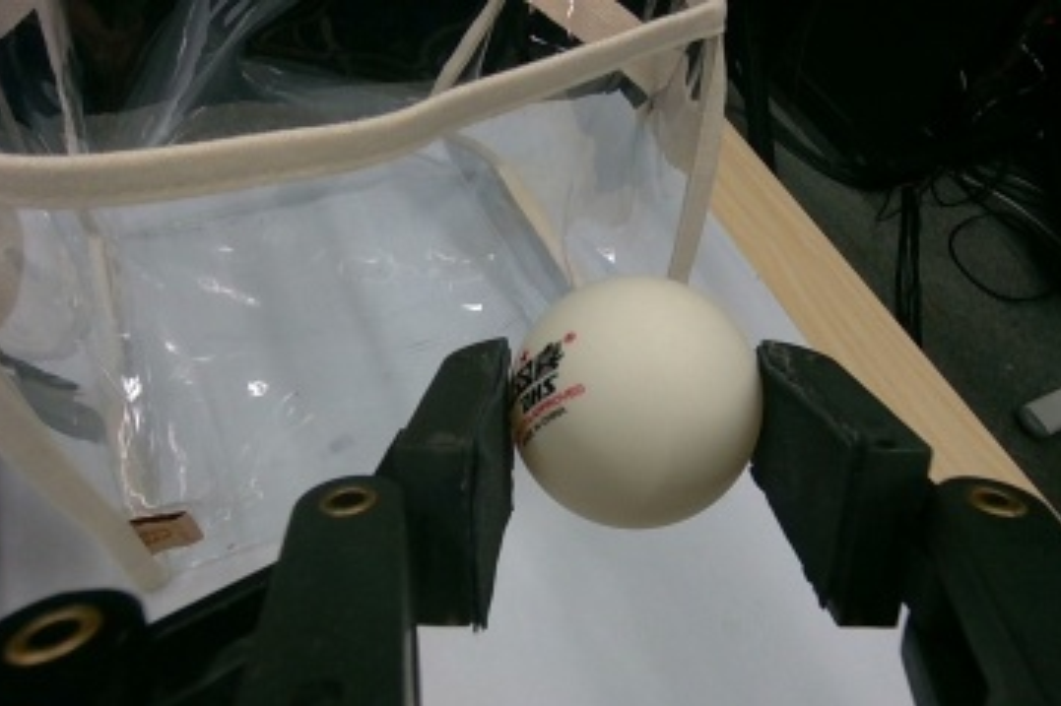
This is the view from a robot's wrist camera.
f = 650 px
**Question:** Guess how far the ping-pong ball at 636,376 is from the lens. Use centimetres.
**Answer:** 8.1 cm

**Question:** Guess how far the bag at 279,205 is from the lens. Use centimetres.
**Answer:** 39.0 cm

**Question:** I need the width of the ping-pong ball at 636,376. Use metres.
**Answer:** 0.034 m

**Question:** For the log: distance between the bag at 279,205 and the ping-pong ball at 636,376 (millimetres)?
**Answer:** 375 mm

